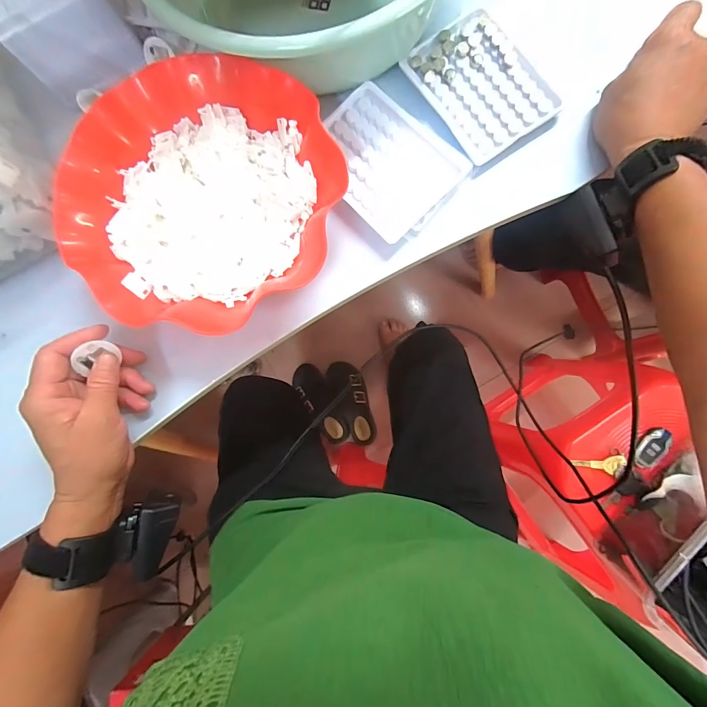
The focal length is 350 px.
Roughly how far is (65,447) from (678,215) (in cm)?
46.2

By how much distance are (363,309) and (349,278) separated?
688mm

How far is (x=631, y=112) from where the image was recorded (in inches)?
10.84

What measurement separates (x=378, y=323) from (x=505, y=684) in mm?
919

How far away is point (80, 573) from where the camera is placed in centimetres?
25.8

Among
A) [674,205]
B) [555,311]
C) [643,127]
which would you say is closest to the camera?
[674,205]

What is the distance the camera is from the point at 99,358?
28.4cm

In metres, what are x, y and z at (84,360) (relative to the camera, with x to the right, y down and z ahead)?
(-0.216, 0.006, 0.281)

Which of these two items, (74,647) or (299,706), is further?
(74,647)

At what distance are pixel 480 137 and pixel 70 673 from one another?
0.533 metres

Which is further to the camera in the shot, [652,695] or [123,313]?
[123,313]

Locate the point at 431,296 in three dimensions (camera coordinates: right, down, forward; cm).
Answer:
(23.5, -17.1, 105.3)

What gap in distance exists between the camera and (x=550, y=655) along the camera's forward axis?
15.1 centimetres

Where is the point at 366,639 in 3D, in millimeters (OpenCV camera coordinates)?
(7, 145, 178)

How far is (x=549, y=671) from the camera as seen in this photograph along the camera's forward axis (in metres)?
0.147

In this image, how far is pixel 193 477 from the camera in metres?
0.958

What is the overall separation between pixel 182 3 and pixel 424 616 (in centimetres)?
52.0

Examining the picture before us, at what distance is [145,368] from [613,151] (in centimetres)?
44.4

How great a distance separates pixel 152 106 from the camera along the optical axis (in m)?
0.308

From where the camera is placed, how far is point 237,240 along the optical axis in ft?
1.054

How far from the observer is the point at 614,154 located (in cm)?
28.9

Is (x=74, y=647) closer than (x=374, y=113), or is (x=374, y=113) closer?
(x=74, y=647)

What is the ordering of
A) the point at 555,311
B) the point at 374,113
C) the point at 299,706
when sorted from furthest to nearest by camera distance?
the point at 555,311 > the point at 374,113 > the point at 299,706
